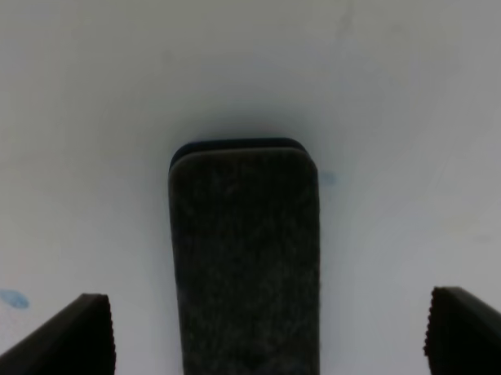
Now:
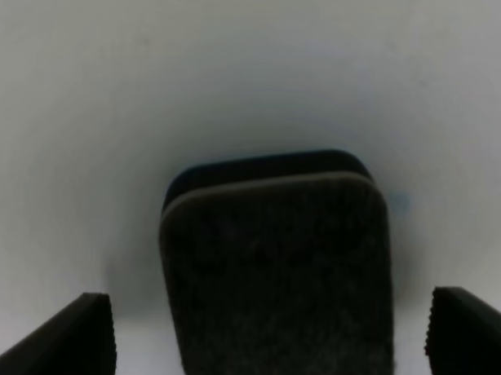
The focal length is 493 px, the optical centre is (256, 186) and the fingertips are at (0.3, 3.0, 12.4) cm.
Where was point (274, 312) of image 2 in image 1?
[241, 239]
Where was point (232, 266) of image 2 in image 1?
[215, 204]
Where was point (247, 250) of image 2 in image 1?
[225, 192]
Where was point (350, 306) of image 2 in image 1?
[291, 237]
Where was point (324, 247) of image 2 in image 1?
[275, 195]
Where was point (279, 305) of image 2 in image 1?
[244, 234]
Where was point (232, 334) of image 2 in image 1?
[212, 253]
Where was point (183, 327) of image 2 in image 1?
[179, 245]
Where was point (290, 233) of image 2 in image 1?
[253, 183]
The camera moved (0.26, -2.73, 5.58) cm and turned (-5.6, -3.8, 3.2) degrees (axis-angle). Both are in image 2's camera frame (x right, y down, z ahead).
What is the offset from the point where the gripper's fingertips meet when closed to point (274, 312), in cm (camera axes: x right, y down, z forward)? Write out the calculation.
Match in image 1: (241, 239)
Lens distortion: small
Corrected for the turn = (241, 239) rotated by (5.6, 3.8, -3.2) degrees = (275, 190)
Disparity in y = 190 - 312 = -122 px
Pixels from centre = 190 - 186 = 4 px
Depth = (focal length * move down - pixels from centre * move ahead) / disparity = (493 * (-2.73) - 4 * 5.58) / (-122) = (-1345.89 - 22.32) / (-122) = -1368.21 / (-122) = 11.2 cm
Right of the camera = (x - centre x) * depth / focal length = (274 - 256) * 11.2 / 493 = 0.4 cm
Down from the camera = (y - centre y) * depth / focal length = (312 - 186) * 11.2 / 493 = 2.9 cm
Offset = (right, down, depth) - fingertips = (0.4, 2.9, 11.2) - (0.3, 3.0, 12.4) = (0.1, -0.1, -1.2) cm
Between the fingers? yes
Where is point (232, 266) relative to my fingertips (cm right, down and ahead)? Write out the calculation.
Match in image 1: (215, 204)
Lens distortion: small
Corrected for the turn = (215, 204) rotated by (5.6, 3.8, -3.2) degrees = (247, 157)
Disparity in y = 157 - 266 = -109 px
Pixels from centre = 157 - 186 = -29 px
Depth = (focal length * move down - pixels from centre * move ahead) / disparity = (493 * (-2.73) - (-29) * 5.58) / (-109) = (-1345.89 - (-161.82)) / (-109) = -1184.07 / (-109) = 10.9 cm
Right of the camera = (x - centre x) * depth / focal length = (232 - 256) * 10.9 / 493 = -0.5 cm
Down from the camera = (y - centre y) * depth / focal length = (266 - 186) * 10.9 / 493 = 1.8 cm
Offset = (right, down, depth) - fingertips = (-0.5, 1.8, 10.9) - (0.3, 3.0, 12.4) = (-0.8, -1.2, -1.5) cm
Between the fingers? maybe
